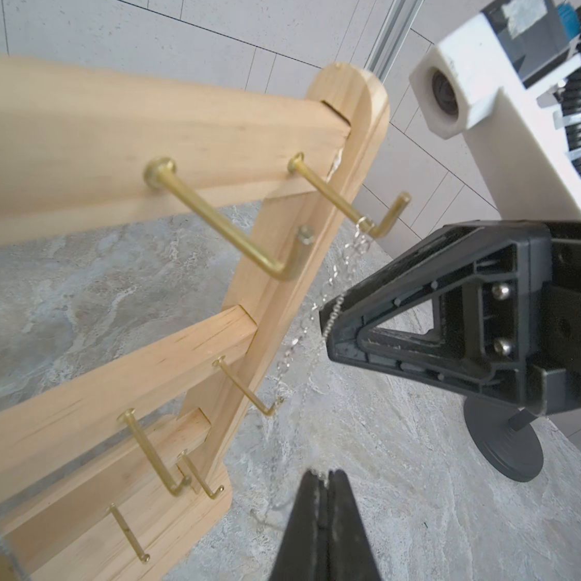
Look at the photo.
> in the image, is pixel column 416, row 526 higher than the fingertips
no
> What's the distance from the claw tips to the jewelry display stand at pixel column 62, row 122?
95 mm
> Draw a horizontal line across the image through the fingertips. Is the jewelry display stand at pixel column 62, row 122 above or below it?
above
